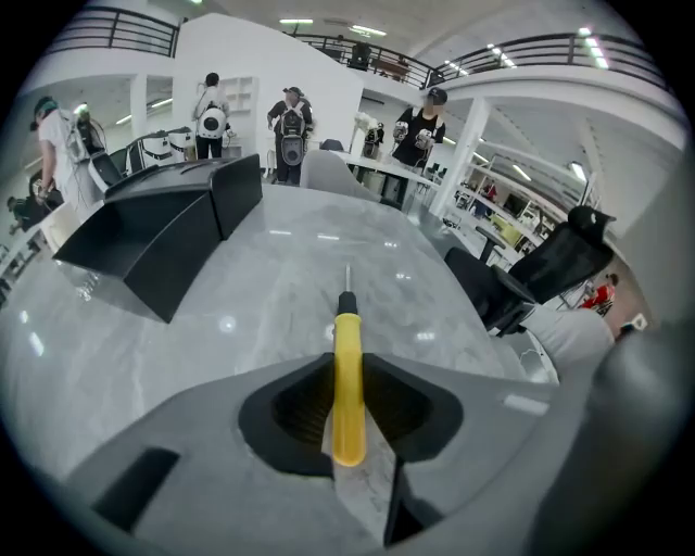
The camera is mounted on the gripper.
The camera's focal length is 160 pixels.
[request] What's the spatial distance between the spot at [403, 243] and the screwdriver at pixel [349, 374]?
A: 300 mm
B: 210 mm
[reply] B
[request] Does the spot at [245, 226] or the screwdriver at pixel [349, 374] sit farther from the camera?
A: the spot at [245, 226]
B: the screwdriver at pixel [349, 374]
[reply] A
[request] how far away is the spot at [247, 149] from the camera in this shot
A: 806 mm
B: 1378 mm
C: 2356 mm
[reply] C
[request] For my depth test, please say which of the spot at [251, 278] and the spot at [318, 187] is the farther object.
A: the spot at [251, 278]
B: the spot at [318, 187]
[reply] B
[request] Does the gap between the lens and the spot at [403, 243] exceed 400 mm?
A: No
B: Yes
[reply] A
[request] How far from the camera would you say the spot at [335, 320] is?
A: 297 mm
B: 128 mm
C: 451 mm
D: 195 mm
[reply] B
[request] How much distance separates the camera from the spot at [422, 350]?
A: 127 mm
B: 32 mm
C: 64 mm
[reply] A
